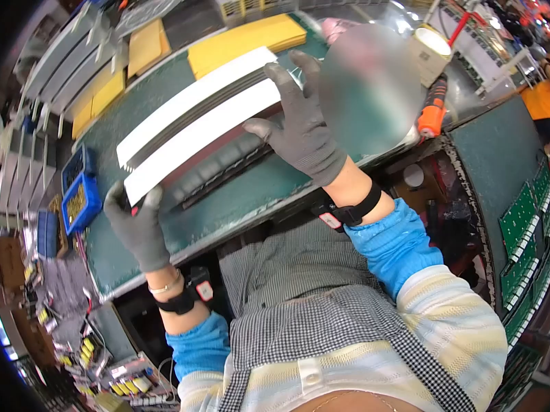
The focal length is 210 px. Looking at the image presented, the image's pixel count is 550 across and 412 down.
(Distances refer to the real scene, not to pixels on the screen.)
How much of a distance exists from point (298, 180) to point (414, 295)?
254 mm

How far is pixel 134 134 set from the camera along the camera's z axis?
0.904ft

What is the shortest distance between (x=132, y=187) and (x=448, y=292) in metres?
0.44

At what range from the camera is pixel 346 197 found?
0.28 metres

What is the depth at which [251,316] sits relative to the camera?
27.1 centimetres

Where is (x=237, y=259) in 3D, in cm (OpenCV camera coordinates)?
(-8.8, 12.3, 47.7)

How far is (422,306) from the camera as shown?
0.579 feet

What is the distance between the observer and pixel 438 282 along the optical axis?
18.5cm

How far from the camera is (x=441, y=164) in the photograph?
58.1cm

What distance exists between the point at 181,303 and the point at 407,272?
0.34 meters

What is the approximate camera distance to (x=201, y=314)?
1.030 ft

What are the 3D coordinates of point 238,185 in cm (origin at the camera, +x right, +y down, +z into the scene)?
(-6.5, -3.5, 36.8)

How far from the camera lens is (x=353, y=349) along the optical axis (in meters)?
0.17

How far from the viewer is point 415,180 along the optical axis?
0.71 m

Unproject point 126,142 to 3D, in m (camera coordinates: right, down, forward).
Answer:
(-0.252, -0.104, 0.278)

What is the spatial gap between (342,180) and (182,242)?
0.29m

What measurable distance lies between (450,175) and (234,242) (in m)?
0.78

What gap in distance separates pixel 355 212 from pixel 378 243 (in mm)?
59
